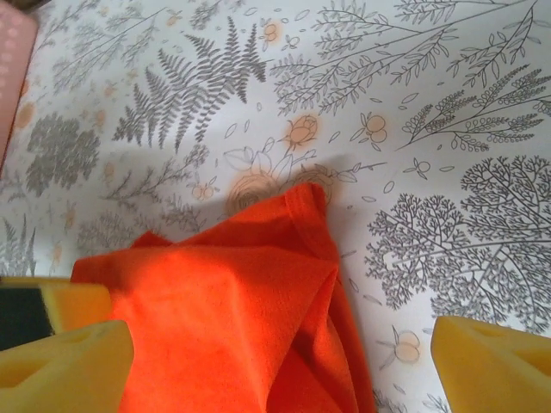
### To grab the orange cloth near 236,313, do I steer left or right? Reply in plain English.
Relative to my fingers, the orange cloth near 236,313 is on my left.

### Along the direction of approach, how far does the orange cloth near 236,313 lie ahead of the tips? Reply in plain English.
The approach depth from the fingertips to the orange cloth near 236,313 is about 4.5 centimetres.

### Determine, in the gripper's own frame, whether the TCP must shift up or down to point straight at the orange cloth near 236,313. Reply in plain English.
For pointing at the orange cloth near 236,313, the required vertical shift in the end effector's frame is down.

